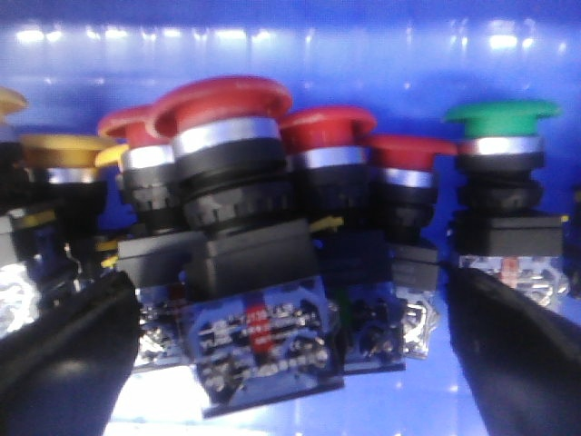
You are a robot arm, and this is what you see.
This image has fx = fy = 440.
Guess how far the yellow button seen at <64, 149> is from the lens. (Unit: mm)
Depth: 157 mm.
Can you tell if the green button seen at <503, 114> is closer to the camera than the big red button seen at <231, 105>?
No.
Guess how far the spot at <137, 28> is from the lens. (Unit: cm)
19.0 cm.
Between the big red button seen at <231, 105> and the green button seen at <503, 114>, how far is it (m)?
It comes to 0.096 m.
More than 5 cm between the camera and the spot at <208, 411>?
Yes.
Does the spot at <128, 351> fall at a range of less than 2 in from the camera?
No.
